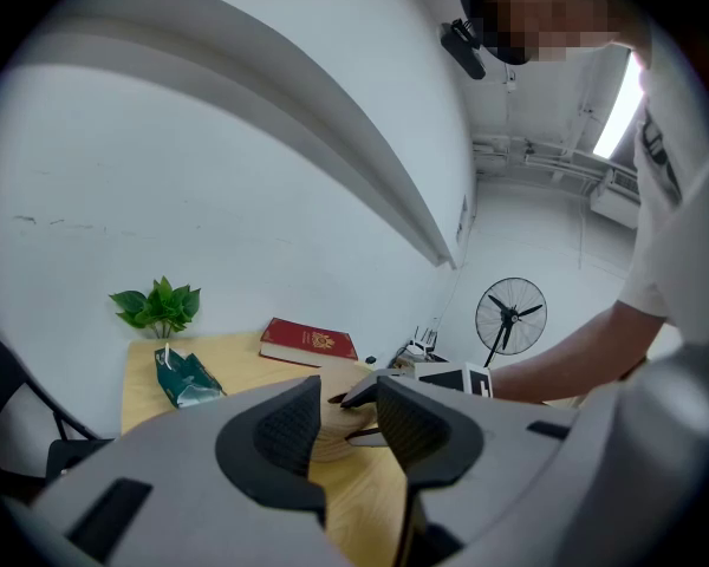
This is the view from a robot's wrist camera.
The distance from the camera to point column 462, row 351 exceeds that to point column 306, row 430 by 91.5 in.
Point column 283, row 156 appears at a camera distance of 17.8 in.
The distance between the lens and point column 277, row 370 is 15.9 in.
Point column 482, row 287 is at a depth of 95.6 in.
